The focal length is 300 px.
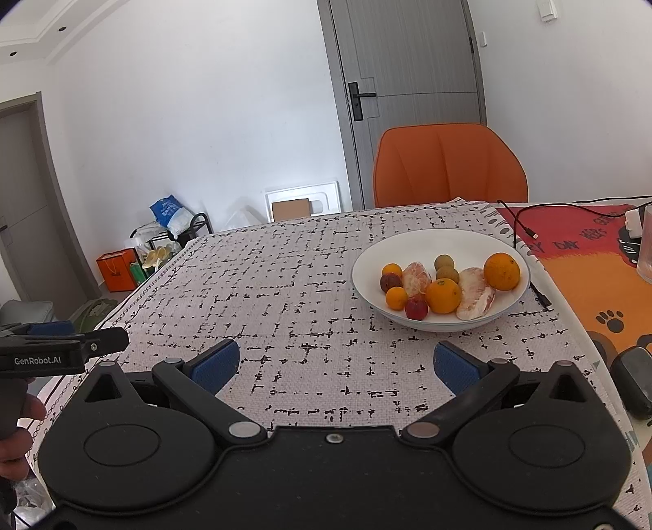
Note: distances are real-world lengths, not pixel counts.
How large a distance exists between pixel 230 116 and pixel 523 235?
1.801m

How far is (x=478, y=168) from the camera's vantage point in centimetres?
81.0

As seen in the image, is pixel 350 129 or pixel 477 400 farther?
pixel 350 129

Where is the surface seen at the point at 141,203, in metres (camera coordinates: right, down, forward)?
(-1.500, -0.509, 1.976)

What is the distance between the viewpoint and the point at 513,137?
1.231 meters

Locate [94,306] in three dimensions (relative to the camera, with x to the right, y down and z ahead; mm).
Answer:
(-2103, 327, 2039)

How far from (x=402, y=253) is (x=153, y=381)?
1.193 feet

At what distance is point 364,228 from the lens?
1.789 ft

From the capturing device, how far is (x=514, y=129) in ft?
3.934

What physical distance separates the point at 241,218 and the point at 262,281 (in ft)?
4.792

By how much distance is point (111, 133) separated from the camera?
168.7cm

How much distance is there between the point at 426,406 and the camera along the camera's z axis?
8.63 inches

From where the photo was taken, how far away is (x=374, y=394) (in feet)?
0.791

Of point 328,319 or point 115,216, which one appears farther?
point 115,216

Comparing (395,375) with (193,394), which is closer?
(193,394)

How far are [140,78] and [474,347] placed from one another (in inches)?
94.66

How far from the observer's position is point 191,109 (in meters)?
1.634

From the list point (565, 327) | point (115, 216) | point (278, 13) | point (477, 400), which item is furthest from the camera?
point (115, 216)

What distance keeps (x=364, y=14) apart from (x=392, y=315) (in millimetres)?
1810

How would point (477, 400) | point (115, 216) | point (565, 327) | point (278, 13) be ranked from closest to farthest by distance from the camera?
1. point (477, 400)
2. point (565, 327)
3. point (278, 13)
4. point (115, 216)

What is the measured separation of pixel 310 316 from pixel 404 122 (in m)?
1.596

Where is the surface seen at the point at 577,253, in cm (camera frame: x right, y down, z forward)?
(38.3, -2.5, 36.8)

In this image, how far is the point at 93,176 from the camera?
1.852 m
